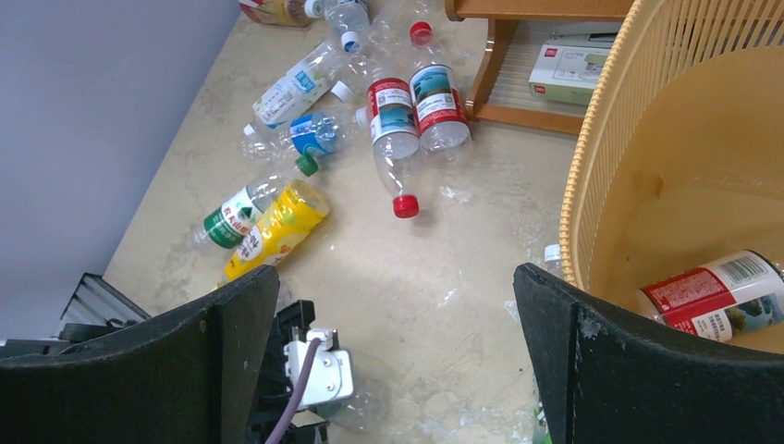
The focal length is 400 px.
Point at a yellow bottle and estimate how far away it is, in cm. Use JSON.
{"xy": [292, 216], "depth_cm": 53.7}
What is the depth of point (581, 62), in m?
0.44
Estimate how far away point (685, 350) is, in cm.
6.8
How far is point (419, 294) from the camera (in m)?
0.50
